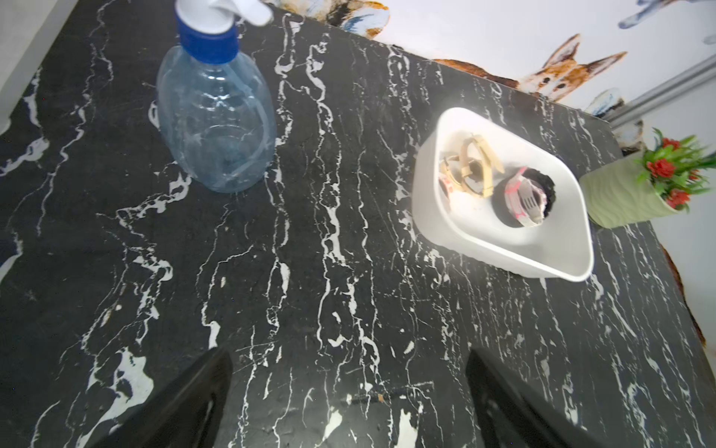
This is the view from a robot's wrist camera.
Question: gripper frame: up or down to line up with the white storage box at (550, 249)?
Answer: down

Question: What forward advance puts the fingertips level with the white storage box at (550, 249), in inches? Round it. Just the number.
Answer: 9

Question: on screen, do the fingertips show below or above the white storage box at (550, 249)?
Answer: below

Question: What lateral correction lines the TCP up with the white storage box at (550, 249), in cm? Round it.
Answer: right 29

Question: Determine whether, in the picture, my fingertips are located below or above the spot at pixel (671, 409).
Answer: above

